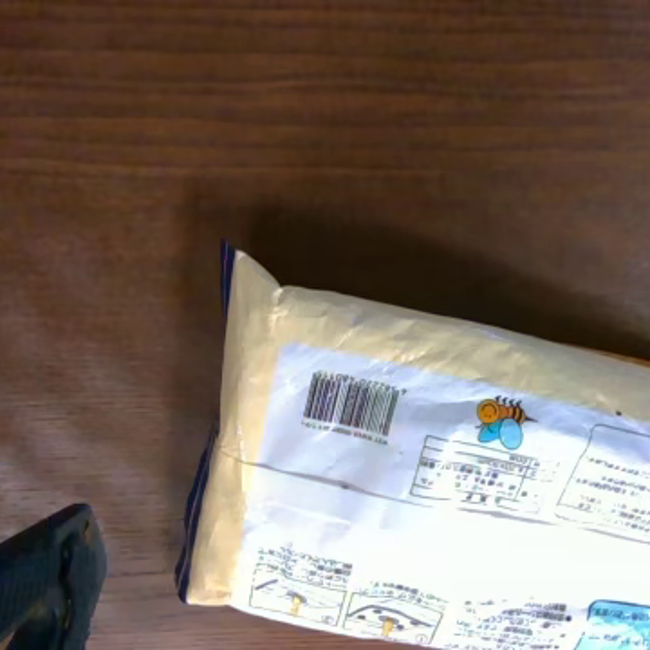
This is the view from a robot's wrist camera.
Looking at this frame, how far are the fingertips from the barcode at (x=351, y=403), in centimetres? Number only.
7.1
